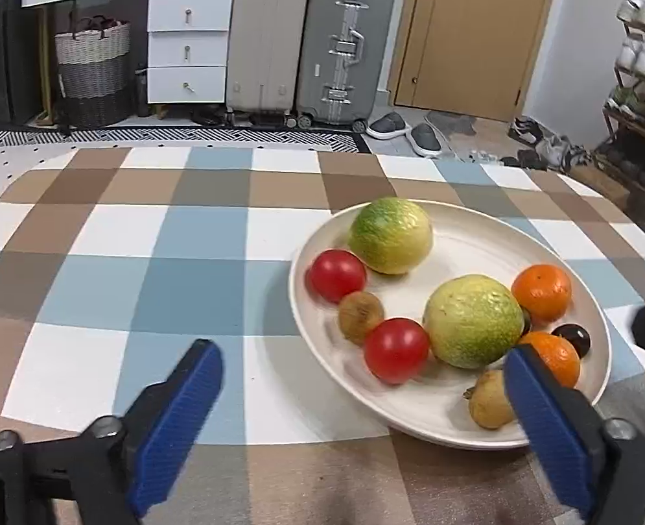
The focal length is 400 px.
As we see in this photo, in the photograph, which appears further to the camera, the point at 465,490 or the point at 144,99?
the point at 144,99

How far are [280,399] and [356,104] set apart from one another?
5.239 feet

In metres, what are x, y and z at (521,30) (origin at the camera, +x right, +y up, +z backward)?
(1.155, 1.366, -1.855)

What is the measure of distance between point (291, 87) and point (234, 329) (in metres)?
1.532

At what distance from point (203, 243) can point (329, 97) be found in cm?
145.7

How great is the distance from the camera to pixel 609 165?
133.5 cm

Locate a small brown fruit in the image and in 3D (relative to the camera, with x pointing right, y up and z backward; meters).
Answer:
(489,400), at (0.074, -0.064, -0.163)

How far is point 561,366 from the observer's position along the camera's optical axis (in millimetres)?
163

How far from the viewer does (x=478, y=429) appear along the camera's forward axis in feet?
0.558

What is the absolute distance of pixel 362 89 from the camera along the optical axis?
1.556 m

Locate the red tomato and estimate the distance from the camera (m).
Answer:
(397, 350), 0.175 m

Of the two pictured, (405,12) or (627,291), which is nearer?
(627,291)

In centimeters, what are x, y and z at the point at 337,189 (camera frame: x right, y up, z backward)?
(1.3, 6.4, -34.6)

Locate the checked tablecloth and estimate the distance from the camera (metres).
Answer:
(128,251), 0.251 metres

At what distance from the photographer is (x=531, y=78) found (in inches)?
81.08

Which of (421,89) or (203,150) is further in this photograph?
(421,89)

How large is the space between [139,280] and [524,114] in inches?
102.80

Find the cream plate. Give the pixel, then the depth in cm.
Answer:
(478, 244), 28.9 cm

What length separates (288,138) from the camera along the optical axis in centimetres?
154.4

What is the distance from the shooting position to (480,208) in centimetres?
35.5

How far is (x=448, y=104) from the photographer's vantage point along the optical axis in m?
2.150
